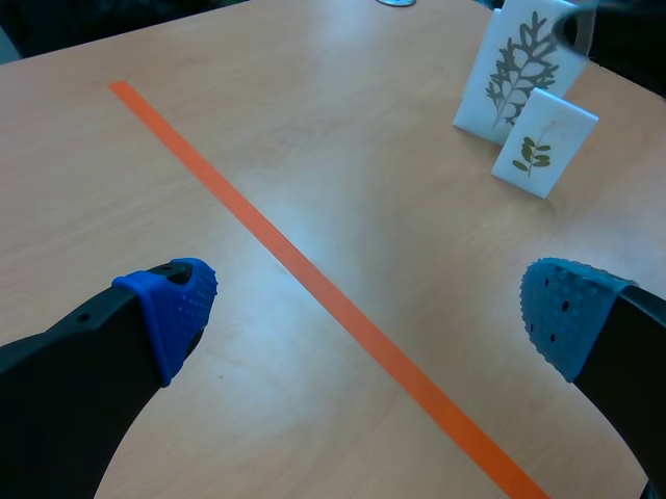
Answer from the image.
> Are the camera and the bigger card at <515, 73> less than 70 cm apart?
Yes.
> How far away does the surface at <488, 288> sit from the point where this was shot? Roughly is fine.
34 cm.
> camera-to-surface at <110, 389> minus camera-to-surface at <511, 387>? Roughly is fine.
-21 cm.
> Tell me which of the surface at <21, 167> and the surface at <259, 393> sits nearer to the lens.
The surface at <259, 393>.
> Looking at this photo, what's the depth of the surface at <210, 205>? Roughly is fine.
36 cm.
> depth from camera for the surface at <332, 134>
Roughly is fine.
43 cm.
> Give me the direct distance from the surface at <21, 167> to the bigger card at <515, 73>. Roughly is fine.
47 cm.
